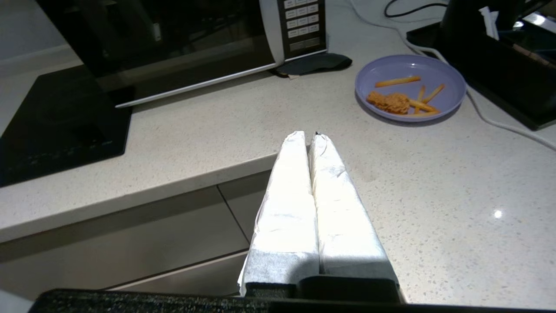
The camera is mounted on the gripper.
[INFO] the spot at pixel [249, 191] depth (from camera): 54.7 centimeters
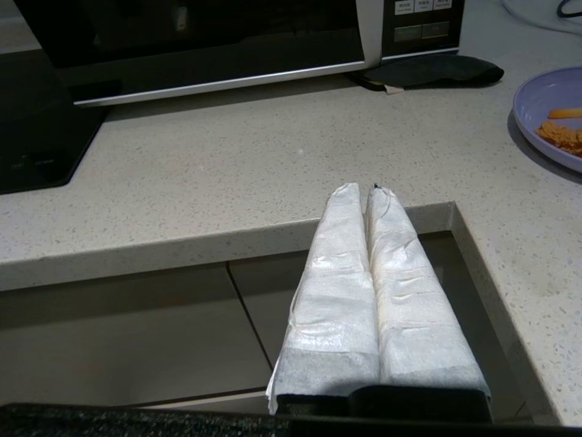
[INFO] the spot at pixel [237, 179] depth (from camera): 41.2 centimeters
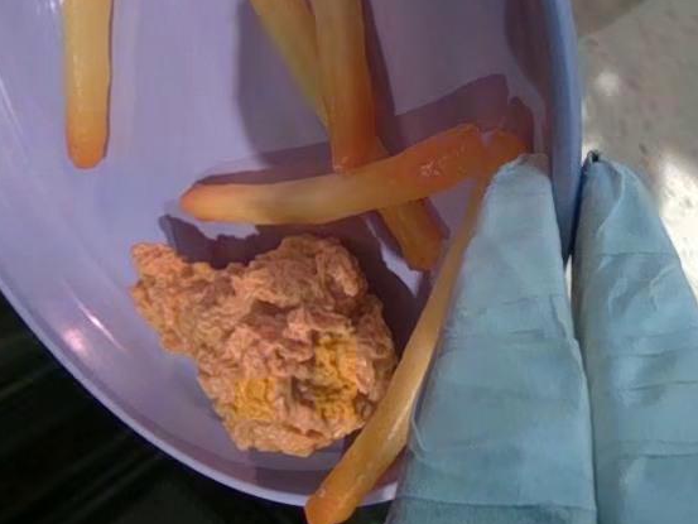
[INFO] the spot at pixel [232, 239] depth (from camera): 20.7 centimeters
